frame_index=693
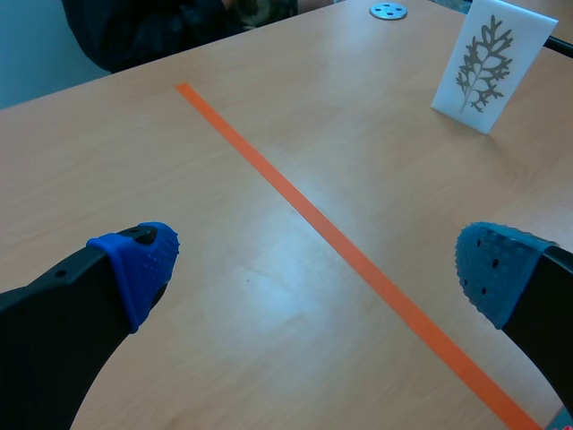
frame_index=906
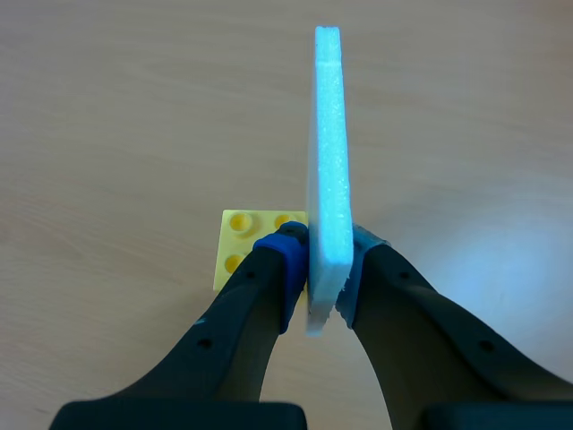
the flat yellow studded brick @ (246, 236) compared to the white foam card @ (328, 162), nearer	white foam card
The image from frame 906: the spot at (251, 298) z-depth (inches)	3
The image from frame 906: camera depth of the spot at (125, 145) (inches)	9
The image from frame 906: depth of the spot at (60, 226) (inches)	8
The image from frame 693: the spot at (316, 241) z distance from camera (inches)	14
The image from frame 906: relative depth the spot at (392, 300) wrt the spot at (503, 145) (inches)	-6
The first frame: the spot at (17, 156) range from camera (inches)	17
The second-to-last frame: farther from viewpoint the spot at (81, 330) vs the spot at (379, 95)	spot at (379, 95)
